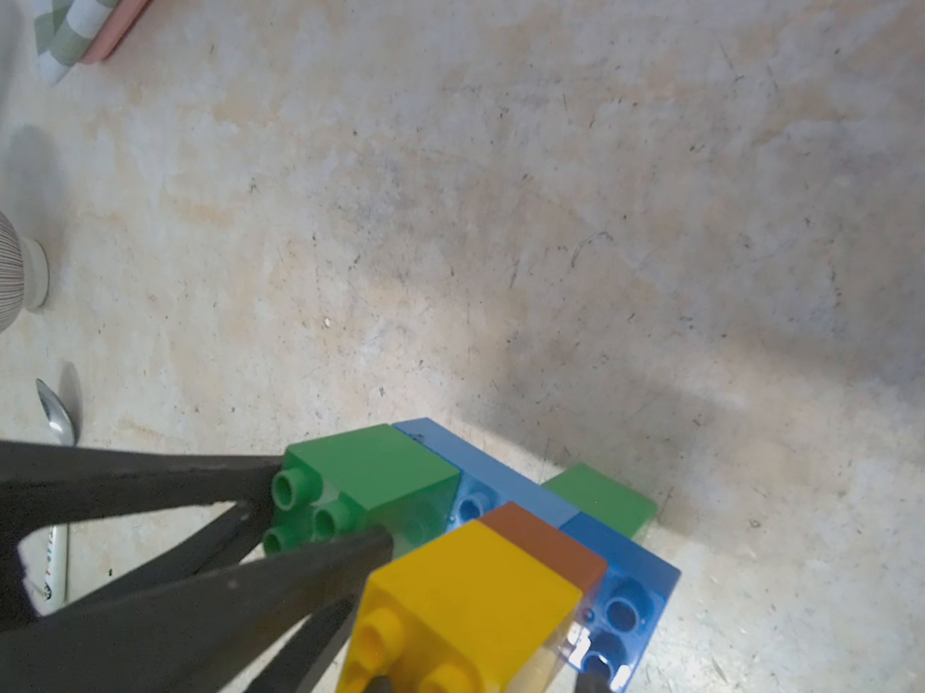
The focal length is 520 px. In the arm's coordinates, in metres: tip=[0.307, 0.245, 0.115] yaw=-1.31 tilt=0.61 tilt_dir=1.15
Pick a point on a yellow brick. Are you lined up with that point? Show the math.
Yellow brick: pixel (465, 595)
Going straight down, the gripper lands at: (496, 685)
Gap right in the image ≈ -0.004 m
Gap up in the image ≈ 0.017 m
Image right, in the arm's axes = (cos(yaw), sin(yaw)) = (cos(-1.31), sin(-1.31)) = (0.258, -0.966)
Image up, in the arm's axes = (-sin(yaw), cos(yaw)) = (0.966, 0.258)
Move = gap right × image right + gap up × image up = -0.004 × (0.258, -0.966) + 0.017 × (0.966, 0.258) = (0.015, 0.008) m
Target = tip + move = (0.307, 0.245) + (0.015, 0.008) = (0.322, 0.253) m
Distance to move = √(0.015² + 0.008²) = 0.017 m
Lined up (within 0.02 m)? 0.017 < 0.02, so yes
